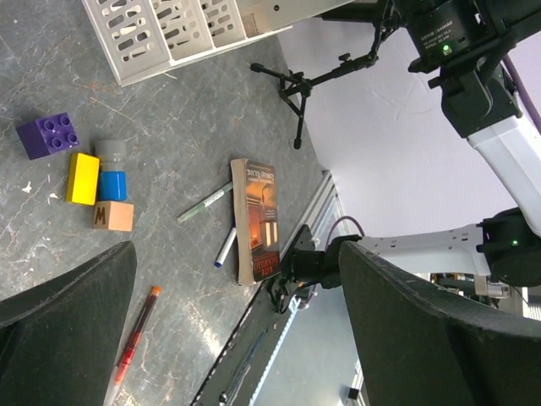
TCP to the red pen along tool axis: 66 mm
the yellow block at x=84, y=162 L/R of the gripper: left
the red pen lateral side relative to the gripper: left
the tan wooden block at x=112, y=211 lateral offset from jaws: left by 130 mm
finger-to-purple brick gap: 250 mm
